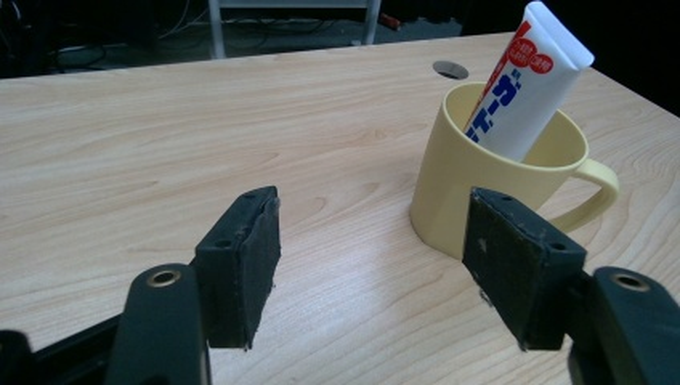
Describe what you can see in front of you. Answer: A pale yellow mug stands on a light wood-grain table, with a white tube bearing red and blue print leaning inside it. My two black gripper fingers reach in from the bottom of the view, and the area behind the table is dark, with some cables and a pale metal-looking frame.
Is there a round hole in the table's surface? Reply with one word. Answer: Yes
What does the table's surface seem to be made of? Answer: Light wood or wood-grain laminate
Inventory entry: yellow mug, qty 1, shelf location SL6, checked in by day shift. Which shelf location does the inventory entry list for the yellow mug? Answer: The entry lists shelf location SL6.
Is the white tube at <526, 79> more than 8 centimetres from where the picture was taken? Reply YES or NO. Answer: YES.
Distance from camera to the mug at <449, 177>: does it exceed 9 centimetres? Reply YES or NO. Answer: YES.
